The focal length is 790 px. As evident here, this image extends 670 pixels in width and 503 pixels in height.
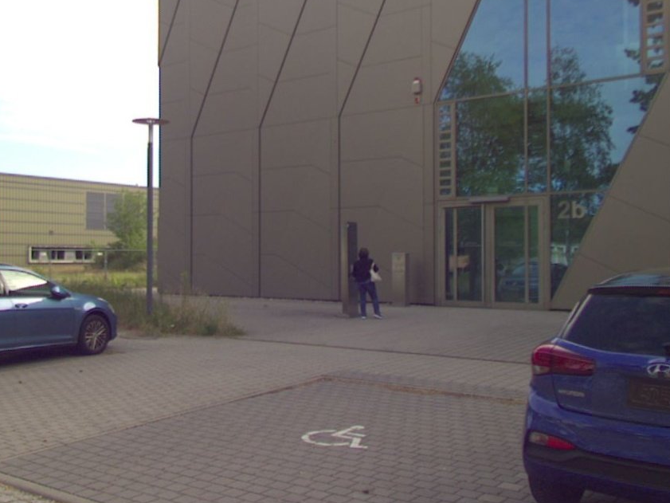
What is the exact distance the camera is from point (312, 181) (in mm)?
22186

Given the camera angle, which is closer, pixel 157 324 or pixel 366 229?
pixel 157 324

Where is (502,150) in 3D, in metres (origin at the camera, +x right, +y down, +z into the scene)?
(8.55, -5.16, 43.41)

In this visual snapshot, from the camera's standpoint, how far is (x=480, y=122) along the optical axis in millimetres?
42921

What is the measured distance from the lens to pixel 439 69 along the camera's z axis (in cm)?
2008

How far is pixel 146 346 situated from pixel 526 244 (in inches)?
379

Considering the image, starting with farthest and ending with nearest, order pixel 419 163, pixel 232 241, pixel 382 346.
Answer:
pixel 232 241, pixel 419 163, pixel 382 346

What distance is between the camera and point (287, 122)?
22629 millimetres

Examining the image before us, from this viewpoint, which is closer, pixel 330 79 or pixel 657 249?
pixel 657 249

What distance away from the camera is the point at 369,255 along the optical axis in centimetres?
1732

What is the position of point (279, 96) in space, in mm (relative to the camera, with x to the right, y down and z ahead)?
(-1642, -4342, 22825)

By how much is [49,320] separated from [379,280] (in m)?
7.86

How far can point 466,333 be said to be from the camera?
14.7 metres

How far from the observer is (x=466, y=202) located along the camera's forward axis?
19.8 metres

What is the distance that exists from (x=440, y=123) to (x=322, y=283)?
515 cm

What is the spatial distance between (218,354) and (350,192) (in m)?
10.1

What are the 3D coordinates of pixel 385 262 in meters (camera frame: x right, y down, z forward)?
(1.24, 0.28, 20.81)

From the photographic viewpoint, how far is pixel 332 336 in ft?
47.2

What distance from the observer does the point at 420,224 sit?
20441 millimetres

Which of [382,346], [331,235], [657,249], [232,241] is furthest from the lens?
[232,241]

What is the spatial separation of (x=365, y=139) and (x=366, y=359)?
1045 cm

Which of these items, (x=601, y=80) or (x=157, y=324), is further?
(x=601, y=80)

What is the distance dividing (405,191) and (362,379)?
1117cm
